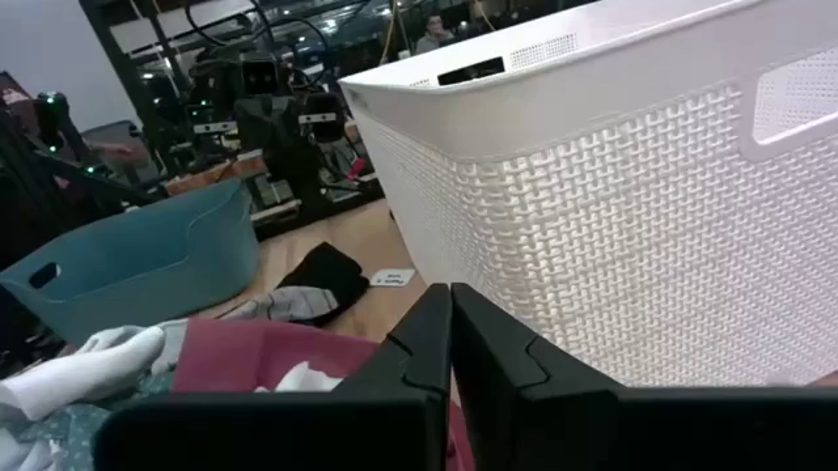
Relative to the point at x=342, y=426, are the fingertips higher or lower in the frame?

In the frame, the fingertips appear higher than the point at x=342, y=426.

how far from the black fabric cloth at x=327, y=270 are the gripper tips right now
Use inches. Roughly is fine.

Roughly 15 inches.

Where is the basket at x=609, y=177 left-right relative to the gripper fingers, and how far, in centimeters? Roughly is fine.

It comes to 5 centimeters right.

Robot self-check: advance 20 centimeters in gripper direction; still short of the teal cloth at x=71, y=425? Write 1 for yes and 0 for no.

0

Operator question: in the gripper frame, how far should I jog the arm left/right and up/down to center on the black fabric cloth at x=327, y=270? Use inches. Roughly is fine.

It's 4 inches left and 6 inches down.

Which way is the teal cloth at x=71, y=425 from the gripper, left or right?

I'd say left.

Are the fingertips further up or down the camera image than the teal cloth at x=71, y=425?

In the camera image, the fingertips appear further up.

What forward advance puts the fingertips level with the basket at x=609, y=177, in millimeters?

44 millimeters forward.

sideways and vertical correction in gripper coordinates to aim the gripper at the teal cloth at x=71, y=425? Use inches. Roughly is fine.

It's 9 inches left and 6 inches down.

